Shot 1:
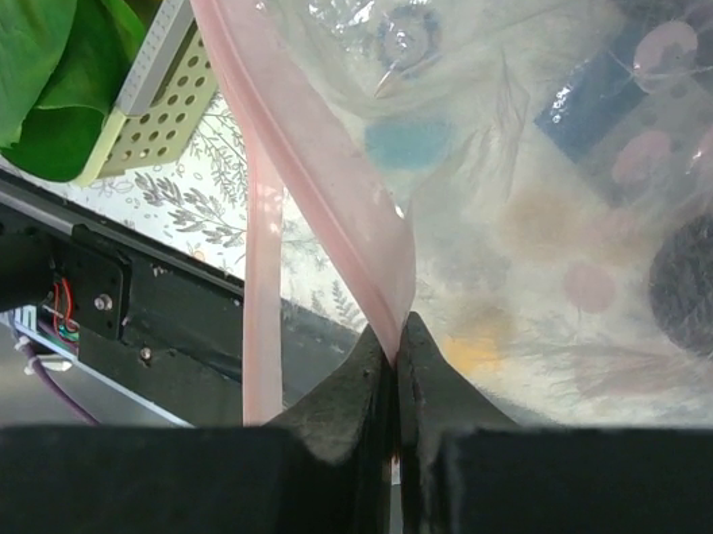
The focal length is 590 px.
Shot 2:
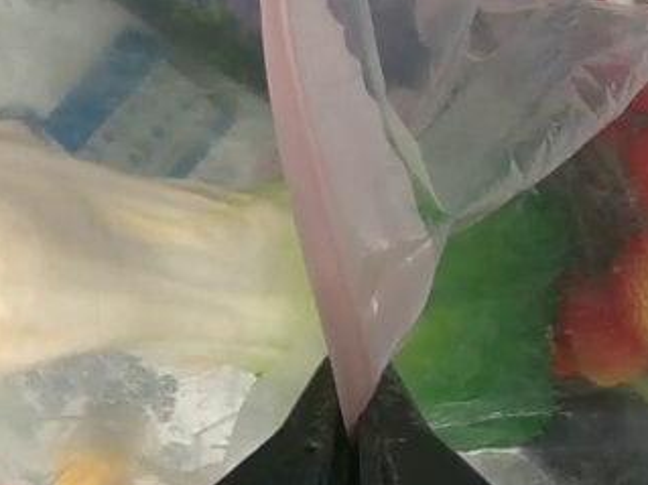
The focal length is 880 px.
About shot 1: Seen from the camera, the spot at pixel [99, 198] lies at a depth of 48 cm.
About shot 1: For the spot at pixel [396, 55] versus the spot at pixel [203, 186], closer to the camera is the spot at pixel [396, 55].
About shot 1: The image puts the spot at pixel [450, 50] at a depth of 32 cm.
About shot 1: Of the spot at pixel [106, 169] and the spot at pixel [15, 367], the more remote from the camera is the spot at pixel [15, 367].
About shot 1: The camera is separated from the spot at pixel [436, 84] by 33 cm.
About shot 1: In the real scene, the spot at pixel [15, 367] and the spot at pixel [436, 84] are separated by 50 cm, point to point.
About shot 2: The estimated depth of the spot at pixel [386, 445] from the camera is 10 cm.
